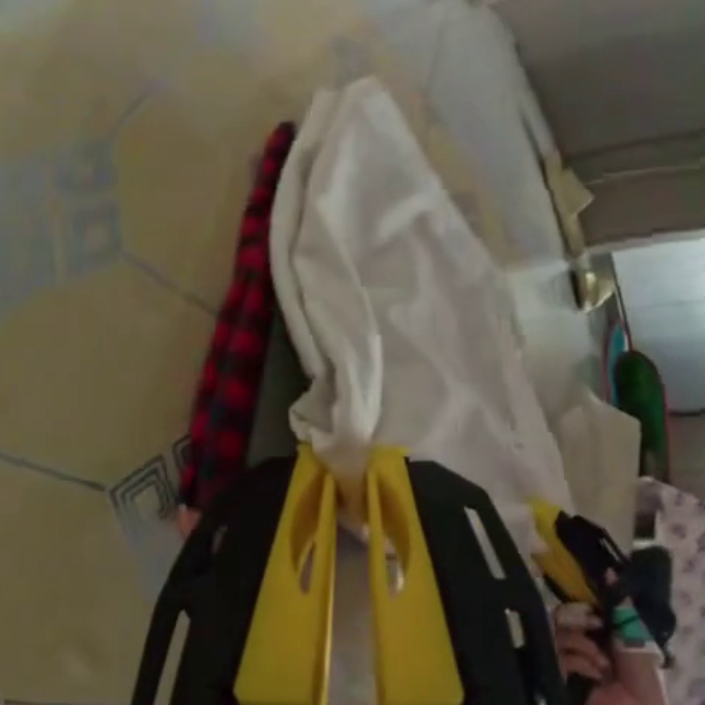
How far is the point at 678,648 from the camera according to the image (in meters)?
0.821

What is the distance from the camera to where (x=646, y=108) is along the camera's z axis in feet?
4.398

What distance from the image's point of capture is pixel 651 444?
148.1 centimetres

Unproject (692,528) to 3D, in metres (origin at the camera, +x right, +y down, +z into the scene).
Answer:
(1.072, 0.490, 0.992)

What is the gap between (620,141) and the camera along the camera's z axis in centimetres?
150.0

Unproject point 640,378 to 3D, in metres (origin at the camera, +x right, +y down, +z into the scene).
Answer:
(1.283, 0.058, 1.654)

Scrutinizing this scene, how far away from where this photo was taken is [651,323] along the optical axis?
75.59 inches

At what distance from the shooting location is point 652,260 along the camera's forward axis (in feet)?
5.254

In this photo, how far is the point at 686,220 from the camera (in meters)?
1.371

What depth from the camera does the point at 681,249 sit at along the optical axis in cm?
147.6

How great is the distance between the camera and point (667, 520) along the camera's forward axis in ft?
3.425

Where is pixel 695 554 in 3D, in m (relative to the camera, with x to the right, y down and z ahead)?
(1.066, 0.559, 0.945)
